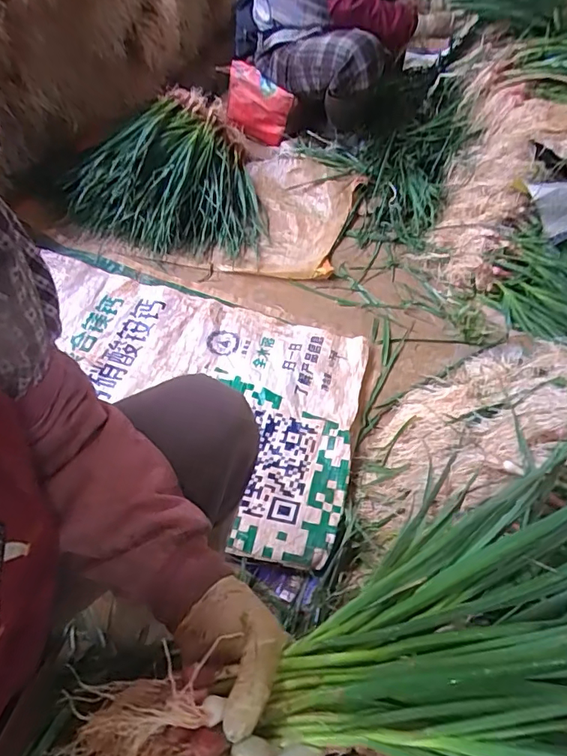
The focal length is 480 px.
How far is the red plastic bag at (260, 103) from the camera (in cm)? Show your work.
Opposite edges: (229, 69), (295, 102)
True size ≈ 25.7 cm
Apparent size = √((295 − 229)² + (102 − 69)²) = 74 px
Depth = focal length × true size ÷ apparent size = 480 × 25.7 ÷ 74 = 166.7 cm
